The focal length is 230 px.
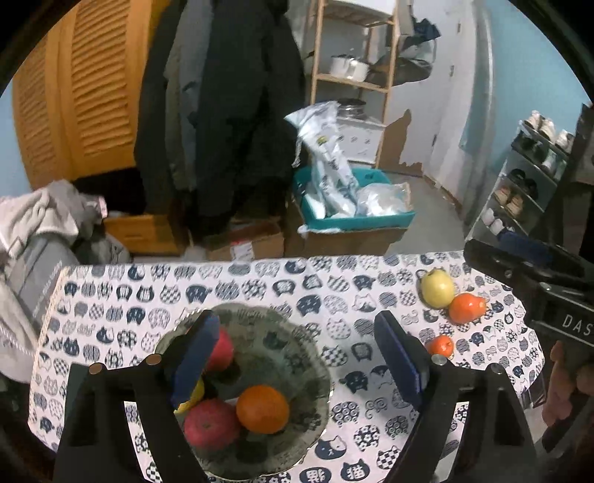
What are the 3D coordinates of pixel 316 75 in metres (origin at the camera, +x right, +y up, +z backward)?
(0.070, 0.593, -0.601)

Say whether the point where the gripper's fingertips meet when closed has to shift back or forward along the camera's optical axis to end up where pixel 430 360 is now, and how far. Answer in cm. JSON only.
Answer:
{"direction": "back", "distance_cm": 6.0}

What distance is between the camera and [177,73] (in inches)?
14.31

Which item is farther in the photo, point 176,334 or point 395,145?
point 395,145

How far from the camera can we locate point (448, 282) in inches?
14.57

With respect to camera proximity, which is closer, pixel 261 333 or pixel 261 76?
pixel 261 333

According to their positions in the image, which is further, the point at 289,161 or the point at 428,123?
the point at 428,123

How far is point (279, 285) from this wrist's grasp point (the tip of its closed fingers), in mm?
265

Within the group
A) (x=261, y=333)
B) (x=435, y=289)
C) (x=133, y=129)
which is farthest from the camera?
(x=133, y=129)

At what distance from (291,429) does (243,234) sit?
685 millimetres

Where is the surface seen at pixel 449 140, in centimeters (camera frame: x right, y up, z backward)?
(129.8, 92.6, -142.7)

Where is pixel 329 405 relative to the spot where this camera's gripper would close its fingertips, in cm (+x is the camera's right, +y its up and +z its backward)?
(4.3, -16.0, -10.7)

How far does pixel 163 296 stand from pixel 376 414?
1.290ft

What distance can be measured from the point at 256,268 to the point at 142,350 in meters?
0.26

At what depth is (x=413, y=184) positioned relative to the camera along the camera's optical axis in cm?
167.7

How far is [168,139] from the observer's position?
1.541 feet

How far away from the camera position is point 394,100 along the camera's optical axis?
4.329 ft

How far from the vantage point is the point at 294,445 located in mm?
216

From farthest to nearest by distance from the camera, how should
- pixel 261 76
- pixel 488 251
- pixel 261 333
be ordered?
pixel 261 76 > pixel 261 333 > pixel 488 251

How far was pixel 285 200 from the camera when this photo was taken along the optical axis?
77.6 centimetres

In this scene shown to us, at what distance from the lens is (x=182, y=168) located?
0.53 metres

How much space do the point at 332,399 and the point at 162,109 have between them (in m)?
0.69

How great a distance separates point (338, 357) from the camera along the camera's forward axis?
0.30 meters

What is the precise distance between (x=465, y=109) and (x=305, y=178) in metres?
1.66

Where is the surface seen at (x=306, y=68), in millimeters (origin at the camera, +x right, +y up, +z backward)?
(51, 814, -776)

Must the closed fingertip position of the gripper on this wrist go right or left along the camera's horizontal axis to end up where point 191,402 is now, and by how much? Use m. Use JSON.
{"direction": "left", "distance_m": 0.127}

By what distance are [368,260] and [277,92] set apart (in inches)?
18.82
